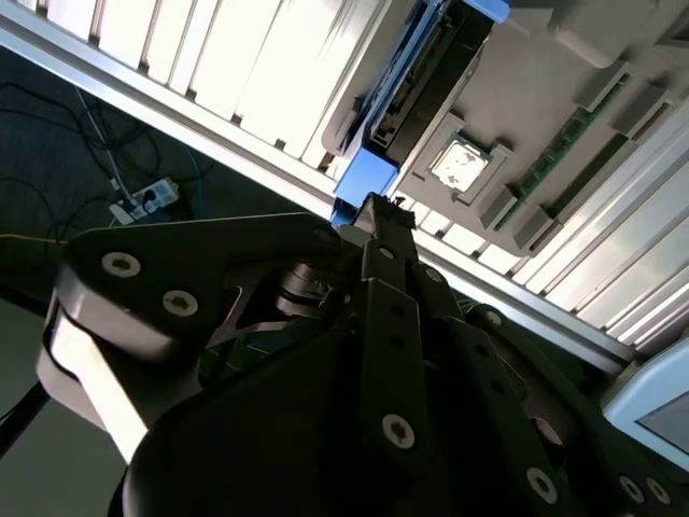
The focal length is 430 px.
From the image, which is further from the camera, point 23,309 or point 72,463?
point 23,309

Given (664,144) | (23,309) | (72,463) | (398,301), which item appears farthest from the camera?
(23,309)

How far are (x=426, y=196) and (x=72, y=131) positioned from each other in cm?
124.1

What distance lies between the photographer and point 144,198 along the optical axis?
50.23 inches

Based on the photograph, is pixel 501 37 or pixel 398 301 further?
pixel 501 37

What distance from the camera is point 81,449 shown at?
133.6 cm

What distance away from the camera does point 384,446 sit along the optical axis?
0.207 ft

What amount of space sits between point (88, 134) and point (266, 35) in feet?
3.736

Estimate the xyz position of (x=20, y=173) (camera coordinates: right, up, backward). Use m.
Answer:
(-0.983, 0.252, -1.286)

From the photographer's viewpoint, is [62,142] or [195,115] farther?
[62,142]

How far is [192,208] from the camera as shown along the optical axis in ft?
4.277

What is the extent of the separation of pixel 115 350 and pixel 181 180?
1.286m

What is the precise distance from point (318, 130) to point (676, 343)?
0.376 meters

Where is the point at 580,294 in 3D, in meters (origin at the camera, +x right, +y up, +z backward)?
(0.224, -0.036, -0.398)

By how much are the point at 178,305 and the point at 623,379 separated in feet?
1.568

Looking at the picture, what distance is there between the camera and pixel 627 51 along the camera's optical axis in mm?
288

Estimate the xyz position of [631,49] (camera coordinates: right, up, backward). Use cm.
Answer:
(19.7, 14.1, -28.7)

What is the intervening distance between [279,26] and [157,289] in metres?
0.286

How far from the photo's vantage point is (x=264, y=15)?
30.1 cm

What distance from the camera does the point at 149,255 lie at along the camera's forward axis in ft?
0.267

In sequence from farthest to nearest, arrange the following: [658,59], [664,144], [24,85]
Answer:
1. [24,85]
2. [664,144]
3. [658,59]

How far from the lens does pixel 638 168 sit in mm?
334

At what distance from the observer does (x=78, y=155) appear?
124.4cm
